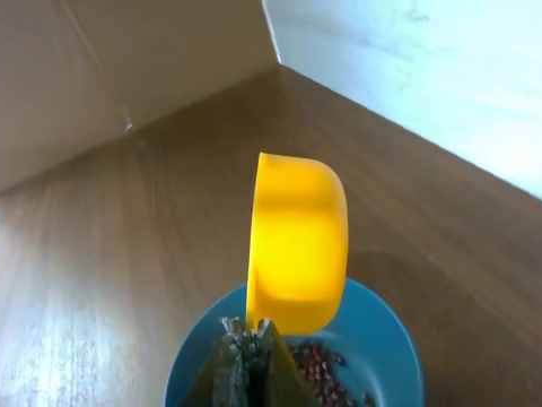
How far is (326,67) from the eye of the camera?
75.0 cm

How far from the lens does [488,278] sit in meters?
0.364

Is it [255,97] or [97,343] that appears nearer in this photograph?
[97,343]

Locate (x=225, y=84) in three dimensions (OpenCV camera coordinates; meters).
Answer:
(-0.118, -0.306, 0.936)

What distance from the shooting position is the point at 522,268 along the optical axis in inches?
14.32

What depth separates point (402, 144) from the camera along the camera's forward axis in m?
0.565

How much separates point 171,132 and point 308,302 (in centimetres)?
78.5

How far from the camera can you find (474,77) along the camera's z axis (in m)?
0.430

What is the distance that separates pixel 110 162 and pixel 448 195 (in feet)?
2.224

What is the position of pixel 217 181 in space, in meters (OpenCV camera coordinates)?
(-0.092, -0.038, 0.624)

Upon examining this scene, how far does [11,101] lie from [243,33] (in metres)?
0.549

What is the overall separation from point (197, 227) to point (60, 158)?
53.6 cm

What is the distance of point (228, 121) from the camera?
790mm

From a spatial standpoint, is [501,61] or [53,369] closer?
[501,61]

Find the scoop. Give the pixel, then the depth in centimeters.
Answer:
[295, 242], 10.7 centimeters

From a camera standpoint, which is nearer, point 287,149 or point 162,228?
point 162,228

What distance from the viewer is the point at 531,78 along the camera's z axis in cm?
36.9

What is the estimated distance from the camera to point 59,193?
75.5 centimetres

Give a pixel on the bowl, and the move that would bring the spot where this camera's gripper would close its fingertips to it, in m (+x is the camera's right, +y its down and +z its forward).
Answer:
(383, 329), offset (0.083, 0.053, 0.165)
